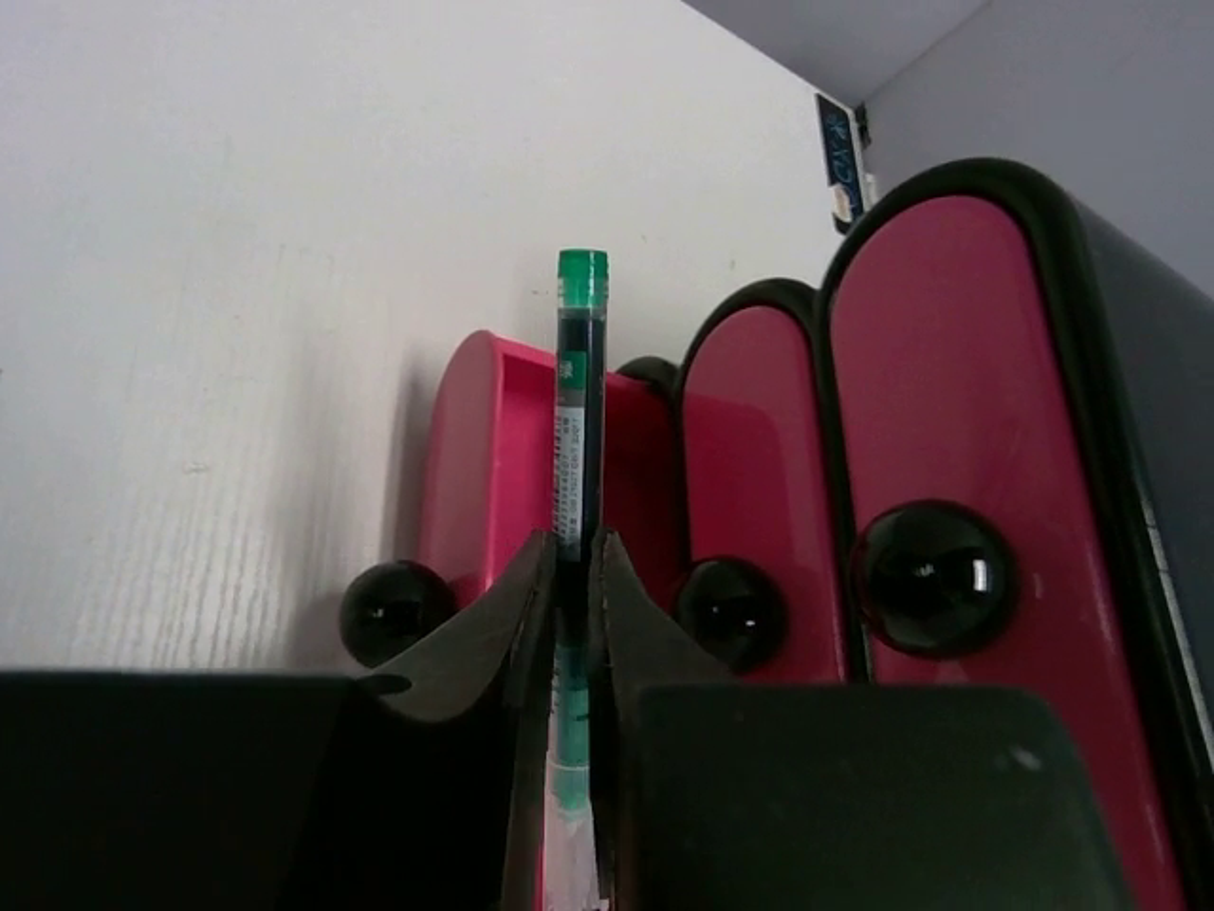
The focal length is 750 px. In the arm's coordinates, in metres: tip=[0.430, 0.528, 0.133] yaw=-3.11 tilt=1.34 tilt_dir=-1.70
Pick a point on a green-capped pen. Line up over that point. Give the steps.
Green-capped pen: at (583, 407)
Where the gripper would land: (576, 549)
Gap right in the image ≈ -0.011 m
Gap up in the image ≈ 0.021 m
Image right, in the arm's axes = (cos(yaw), sin(yaw)) = (cos(-3.11), sin(-3.11)) = (-1.000, -0.032)
Image up, in the arm's axes = (-sin(yaw), cos(yaw)) = (0.032, -1.000)
Move = gap right × image right + gap up × image up = -0.011 × (-1.000, -0.032) + 0.021 × (0.032, -1.000) = (0.012, -0.021) m
Goal = tip + move = (0.430, 0.528) + (0.012, -0.021) = (0.442, 0.507) m
Distance to move = √(0.012² + (-0.021)²) = 0.024 m
Lined up already (within 0.02 m)? 0.024 ≥ 0.02, so no
